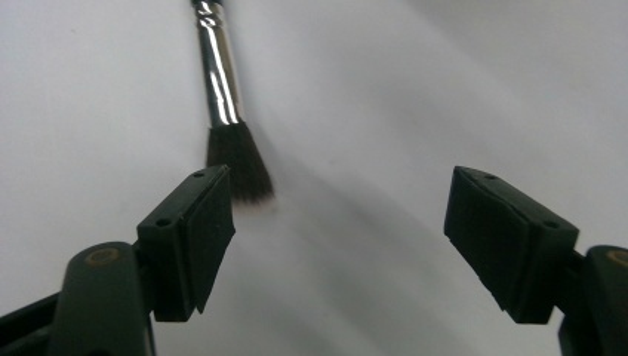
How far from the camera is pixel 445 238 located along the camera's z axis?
0.446ft

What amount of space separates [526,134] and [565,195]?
0.102 feet

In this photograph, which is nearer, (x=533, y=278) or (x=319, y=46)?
(x=533, y=278)

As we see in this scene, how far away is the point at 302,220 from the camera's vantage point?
0.135 m

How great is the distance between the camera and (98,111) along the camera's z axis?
0.428 ft

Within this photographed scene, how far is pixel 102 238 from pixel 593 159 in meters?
0.209

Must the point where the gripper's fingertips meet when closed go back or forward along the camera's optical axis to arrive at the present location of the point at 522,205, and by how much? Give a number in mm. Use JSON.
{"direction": "back", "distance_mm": 40}

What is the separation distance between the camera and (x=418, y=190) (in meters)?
0.135

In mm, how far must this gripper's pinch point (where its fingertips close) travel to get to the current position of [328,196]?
22

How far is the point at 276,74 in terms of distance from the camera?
0.131 meters

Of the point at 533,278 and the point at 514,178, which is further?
the point at 514,178

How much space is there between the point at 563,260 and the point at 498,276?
0.047ft

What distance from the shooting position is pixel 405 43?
13.1 centimetres

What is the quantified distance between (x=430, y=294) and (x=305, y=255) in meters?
0.056

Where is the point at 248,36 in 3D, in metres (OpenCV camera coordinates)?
(-0.026, -0.057, 0.130)

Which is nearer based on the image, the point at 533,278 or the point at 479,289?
the point at 533,278

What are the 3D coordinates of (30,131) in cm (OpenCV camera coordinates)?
(-11.6, -1.9, 13.0)

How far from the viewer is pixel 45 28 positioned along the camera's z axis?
0.128m

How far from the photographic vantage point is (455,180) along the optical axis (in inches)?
3.67

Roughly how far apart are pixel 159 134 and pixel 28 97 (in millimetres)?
54

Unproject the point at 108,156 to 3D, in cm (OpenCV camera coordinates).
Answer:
(-8.4, -0.8, 13.2)

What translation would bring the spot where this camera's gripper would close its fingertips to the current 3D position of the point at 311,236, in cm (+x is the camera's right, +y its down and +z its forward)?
(-1.0, 1.8, 2.3)

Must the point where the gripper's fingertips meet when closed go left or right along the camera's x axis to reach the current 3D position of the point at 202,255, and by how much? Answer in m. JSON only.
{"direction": "left", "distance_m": 0.035}

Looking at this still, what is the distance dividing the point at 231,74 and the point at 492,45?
107mm

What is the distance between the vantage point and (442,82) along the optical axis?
0.132m
